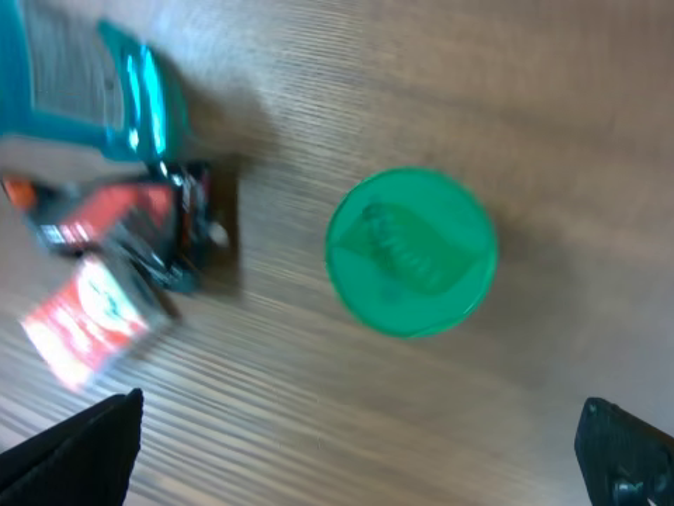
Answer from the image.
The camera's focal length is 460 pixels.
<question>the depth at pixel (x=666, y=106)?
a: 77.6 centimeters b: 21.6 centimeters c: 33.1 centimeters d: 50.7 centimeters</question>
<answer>b</answer>
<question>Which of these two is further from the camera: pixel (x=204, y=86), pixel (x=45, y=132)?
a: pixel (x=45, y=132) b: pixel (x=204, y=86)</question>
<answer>b</answer>
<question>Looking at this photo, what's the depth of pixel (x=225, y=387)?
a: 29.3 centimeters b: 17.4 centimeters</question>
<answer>a</answer>
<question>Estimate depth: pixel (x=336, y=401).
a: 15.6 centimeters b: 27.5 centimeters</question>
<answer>b</answer>
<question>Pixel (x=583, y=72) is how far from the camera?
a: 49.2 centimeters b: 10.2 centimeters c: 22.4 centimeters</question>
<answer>c</answer>
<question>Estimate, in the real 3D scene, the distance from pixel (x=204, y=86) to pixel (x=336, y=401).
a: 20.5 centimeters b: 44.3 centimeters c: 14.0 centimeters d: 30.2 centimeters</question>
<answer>a</answer>
